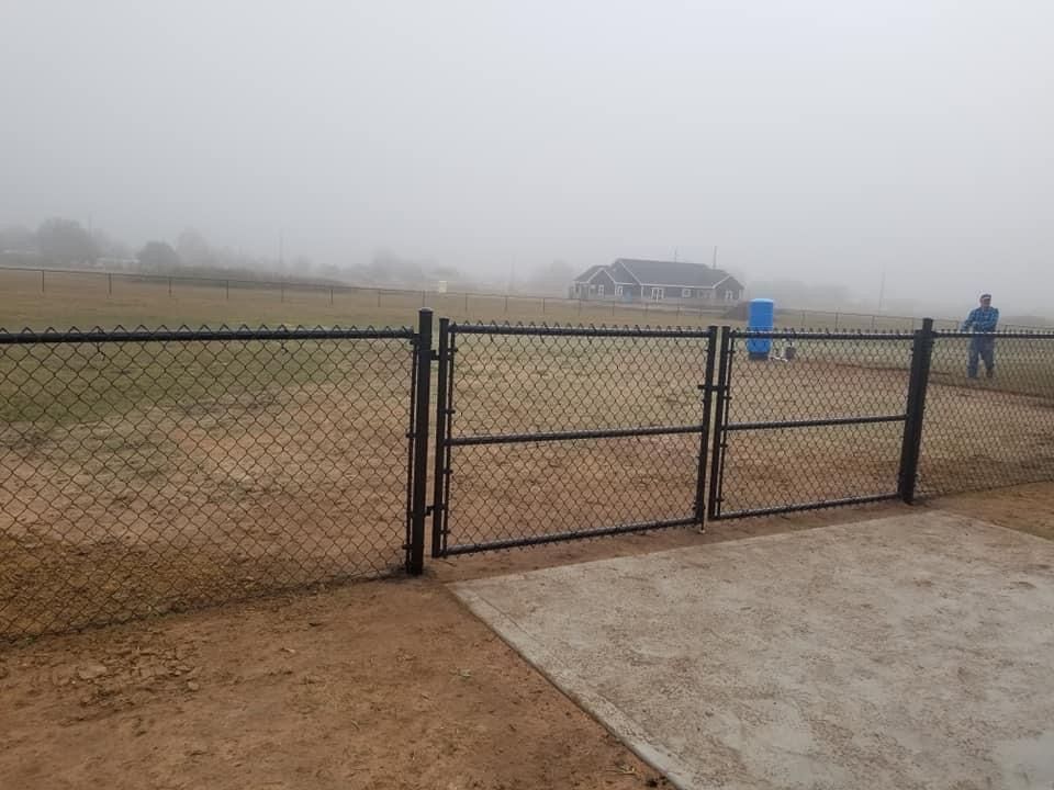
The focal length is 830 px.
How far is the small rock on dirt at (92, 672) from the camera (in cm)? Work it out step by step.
Edges: (77, 674), (108, 670)
Actual size ~ 13.0 cm
Size in the image = sqrt((108 - 77)**2 + (674 - 670)**2) = 31 px
Distance from the camera = focal length * actual size / size in the image = 830 * 13.0 / 31 = 348.1 cm
